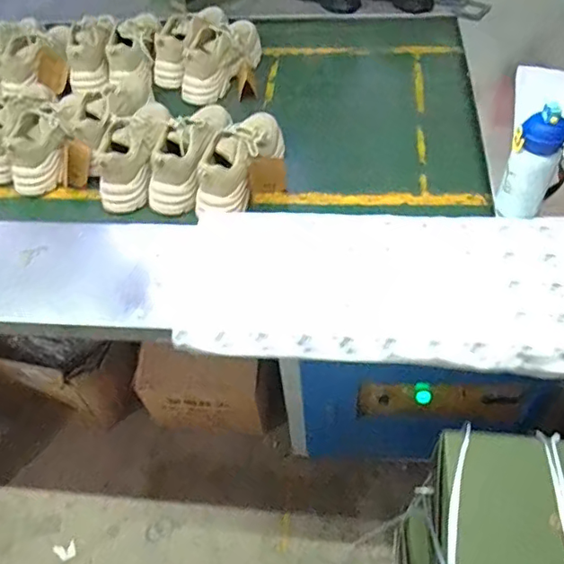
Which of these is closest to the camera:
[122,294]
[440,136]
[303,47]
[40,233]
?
[122,294]

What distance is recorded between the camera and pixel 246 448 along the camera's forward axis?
4.947ft

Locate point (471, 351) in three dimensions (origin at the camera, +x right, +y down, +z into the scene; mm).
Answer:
(303, 111, 882)

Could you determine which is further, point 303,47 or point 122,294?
point 303,47

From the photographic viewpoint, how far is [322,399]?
3.891 feet

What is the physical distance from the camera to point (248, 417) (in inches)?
58.03

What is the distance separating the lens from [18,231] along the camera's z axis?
1.128 m

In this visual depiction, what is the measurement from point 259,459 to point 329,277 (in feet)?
2.429

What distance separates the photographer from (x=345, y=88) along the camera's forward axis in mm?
1424

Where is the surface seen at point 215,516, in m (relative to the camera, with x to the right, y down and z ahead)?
(-0.173, 0.617, 1.449)

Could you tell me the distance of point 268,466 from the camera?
1507mm

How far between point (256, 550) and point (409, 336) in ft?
2.654

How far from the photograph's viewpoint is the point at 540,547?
0.786 metres

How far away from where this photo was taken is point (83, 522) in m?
1.463

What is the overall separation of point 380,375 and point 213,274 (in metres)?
0.406

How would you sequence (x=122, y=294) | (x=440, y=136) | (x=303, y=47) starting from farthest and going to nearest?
(x=303, y=47), (x=440, y=136), (x=122, y=294)

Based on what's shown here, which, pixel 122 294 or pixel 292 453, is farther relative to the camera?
pixel 292 453

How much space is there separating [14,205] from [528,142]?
1.092 meters

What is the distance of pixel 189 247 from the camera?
1050 millimetres

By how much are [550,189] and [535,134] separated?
0.510 ft

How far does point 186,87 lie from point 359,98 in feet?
1.448

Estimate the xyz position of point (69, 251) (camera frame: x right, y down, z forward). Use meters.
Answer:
(-0.419, -0.059, 1.088)

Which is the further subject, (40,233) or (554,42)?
(554,42)
